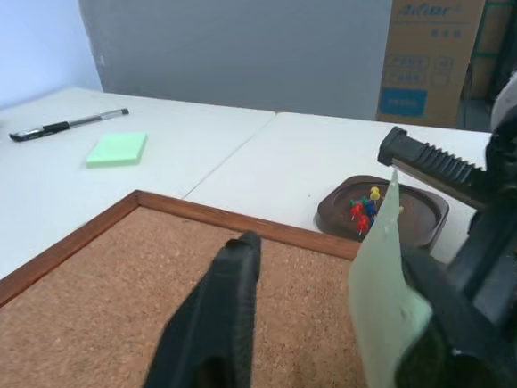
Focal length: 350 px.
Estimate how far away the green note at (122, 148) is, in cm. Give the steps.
True size ≈ 5.6 cm
Edges: (91, 152), (143, 147)
Size in the image = √((143 - 91)² + (152 - 147)²) = 52 px
Depth = focal length × true size / size in the image = 350 × 5.6 / 52 = 37.7 cm
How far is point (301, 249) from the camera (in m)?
0.23
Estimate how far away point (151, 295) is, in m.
0.20
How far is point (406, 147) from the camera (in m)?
0.18
